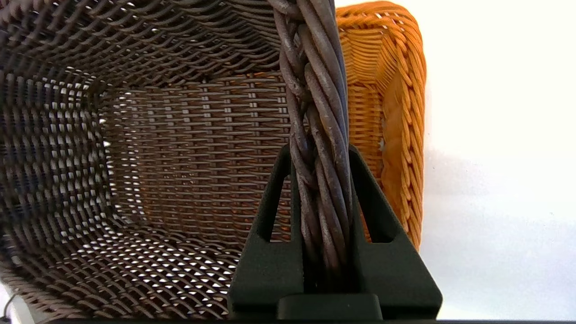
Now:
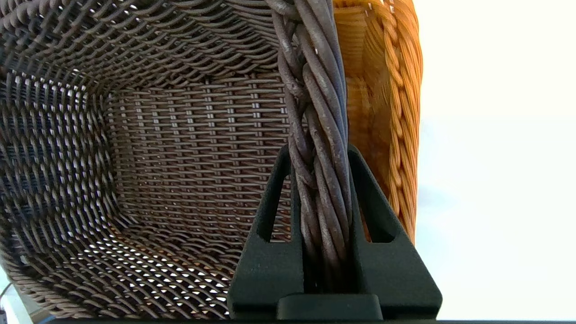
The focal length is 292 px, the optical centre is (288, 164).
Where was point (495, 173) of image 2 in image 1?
[480, 167]
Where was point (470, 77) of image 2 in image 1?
[457, 87]
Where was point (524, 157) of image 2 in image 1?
[503, 153]
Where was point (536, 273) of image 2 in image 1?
[517, 253]
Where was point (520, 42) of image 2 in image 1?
[495, 59]
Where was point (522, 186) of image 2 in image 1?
[503, 178]
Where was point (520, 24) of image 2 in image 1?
[494, 45]
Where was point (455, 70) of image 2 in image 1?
[444, 81]
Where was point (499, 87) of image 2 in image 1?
[480, 95]
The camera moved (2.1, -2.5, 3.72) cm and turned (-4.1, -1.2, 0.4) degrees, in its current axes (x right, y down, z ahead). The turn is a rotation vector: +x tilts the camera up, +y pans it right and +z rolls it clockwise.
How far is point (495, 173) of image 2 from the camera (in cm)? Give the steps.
In image 1: (480, 167)
Lens distortion: small
Corrected for the turn = (480, 167) rotated by (4.1, 1.2, -0.4) degrees = (489, 145)
Shift in y = 145 − 173 = -28 px
Pixels from centre = 145 − 164 = -19 px
Depth = (focal length × move down − pixels from centre × move ahead) / shift = (292 × (-2.5) − (-19) × 3.72) / (-28) = (-730 − (-70.68)) / (-28) = -659.32 / (-28) = 23.5 cm
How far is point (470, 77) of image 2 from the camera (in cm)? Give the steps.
In image 1: (457, 87)
Lens distortion: small
Corrected for the turn = (457, 87) rotated by (4.1, 1.2, -0.4) degrees = (469, 62)
Shift in y = 62 − 77 = -15 px
Pixels from centre = 62 − 164 = -102 px
Depth = (focal length × move down − pixels from centre × move ahead) / shift = (292 × (-2.5) − (-102) × 3.72) / (-15) = (-730 − (-379.44)) / (-15) = -350.56 / (-15) = 23.4 cm
